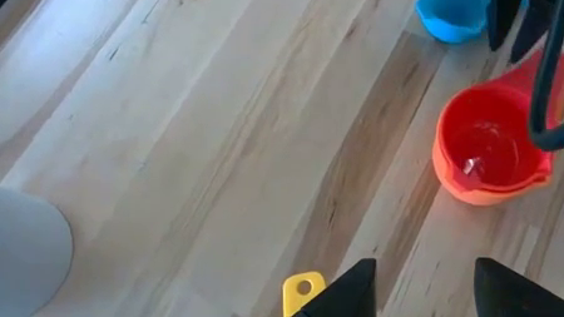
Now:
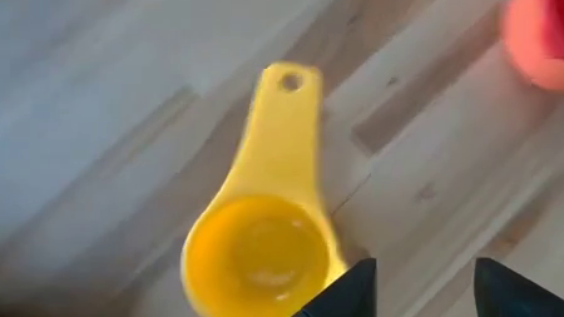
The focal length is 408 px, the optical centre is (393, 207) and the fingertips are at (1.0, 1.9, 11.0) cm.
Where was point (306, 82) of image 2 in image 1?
[313, 284]
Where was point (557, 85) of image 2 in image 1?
[493, 205]
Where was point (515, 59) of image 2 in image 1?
[456, 196]
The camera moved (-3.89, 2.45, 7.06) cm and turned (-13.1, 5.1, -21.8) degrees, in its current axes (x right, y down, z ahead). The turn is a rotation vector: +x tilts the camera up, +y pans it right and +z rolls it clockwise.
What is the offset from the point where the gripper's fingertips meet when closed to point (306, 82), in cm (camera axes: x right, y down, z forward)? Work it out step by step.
Same point in image 1: (313, 284)
Lens distortion: small
Corrected for the turn = (313, 284) rotated by (13.1, -5.1, 21.8) degrees = (270, 150)
Parallax in y = 150 − 82 = 68 px
Pixels from centre = 150 − 207 = -57 px
Depth = (focal length × move down − pixels from centre × move ahead) / parallax = (408 × 2.45 − (-57) × 7.06) / 68 = (999.6 − (-402.42)) / 68 = 1402.02 / 68 = 20.6 cm
Right of the camera = (x − centre x) × depth / focal length = (306 − 393) × 20.6 / 408 = -4.4 cm
Down from the camera = (y − centre y) × depth / focal length = (82 − 207) × 20.6 / 408 = -6.3 cm
From the fingertips = (right, down, depth) − fingertips = (-4.4, -6.3, 20.6) − (1.0, 1.9, 11.0) = (-5.4, -8.2, 9.6) cm
Between the fingers? no
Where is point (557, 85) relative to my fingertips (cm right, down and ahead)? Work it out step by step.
Same point in image 1: (493, 205)
Lens distortion: small
Corrected for the turn = (493, 205) rotated by (13.1, -5.1, 21.8) degrees = (469, 144)
Parallax in x = 469 − 557 = -88 px
Pixels from centre = 469 − 393 = 76 px
Depth = (focal length × move right − pixels from centre × move ahead) / parallax = (408 × (-3.89) − 76 × 7.06) / (-88) = (-1587.12 − 536.56) / (-88) = -2123.68 / (-88) = 24.1 cm
Right of the camera = (x − centre x) × depth / focal length = (557 − 393) × 24.1 / 408 = 9.7 cm
Down from the camera = (y − centre y) × depth / focal length = (85 − 207) × 24.1 / 408 = -7.2 cm
From the fingertips = (right, down, depth) − fingertips = (9.7, -7.2, 24.1) − (1.0, 1.9, 11.0) = (8.7, -9.1, 13.1) cm
Between the fingers? no
